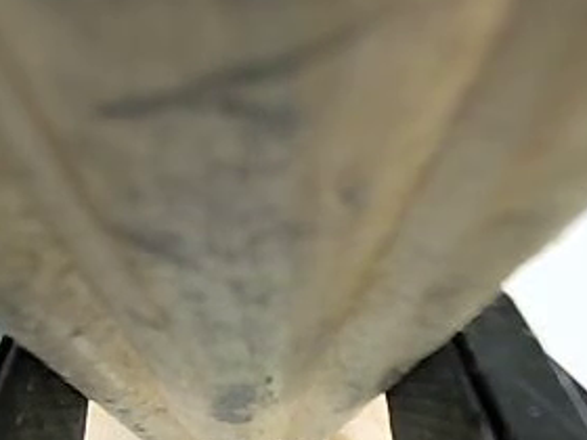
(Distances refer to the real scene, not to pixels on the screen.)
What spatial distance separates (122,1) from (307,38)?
1.1 centimetres

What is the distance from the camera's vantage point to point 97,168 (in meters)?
0.047

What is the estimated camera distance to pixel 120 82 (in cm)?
4.1

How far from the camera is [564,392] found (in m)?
0.063

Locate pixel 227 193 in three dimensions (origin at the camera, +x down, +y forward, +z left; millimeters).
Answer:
(-2, 49, 5)

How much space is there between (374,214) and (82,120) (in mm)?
24

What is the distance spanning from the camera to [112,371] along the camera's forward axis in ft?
0.227

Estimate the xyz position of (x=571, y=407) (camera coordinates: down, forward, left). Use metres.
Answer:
(0.018, 0.062, -0.026)

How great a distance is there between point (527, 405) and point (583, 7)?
38 millimetres

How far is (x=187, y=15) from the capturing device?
1.47 inches

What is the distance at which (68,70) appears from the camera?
40 mm

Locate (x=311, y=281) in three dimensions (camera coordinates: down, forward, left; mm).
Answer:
(6, 59, -2)

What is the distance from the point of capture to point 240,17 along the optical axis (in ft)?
0.124

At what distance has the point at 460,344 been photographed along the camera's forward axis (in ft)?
0.223

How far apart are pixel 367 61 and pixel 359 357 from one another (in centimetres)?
3.9

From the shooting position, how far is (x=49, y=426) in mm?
70

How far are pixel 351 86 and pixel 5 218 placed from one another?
1.18 inches
